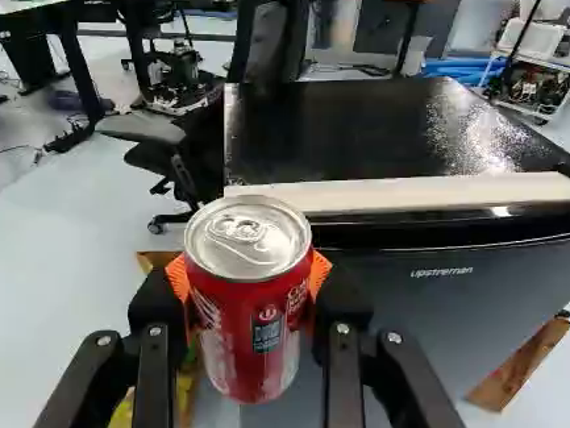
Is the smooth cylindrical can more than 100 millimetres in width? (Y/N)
N
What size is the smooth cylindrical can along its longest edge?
A ruler laid along the smooth cylindrical can would read about 110 millimetres.
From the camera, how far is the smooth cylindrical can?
The distance from the camera to the smooth cylindrical can is 140 millimetres.
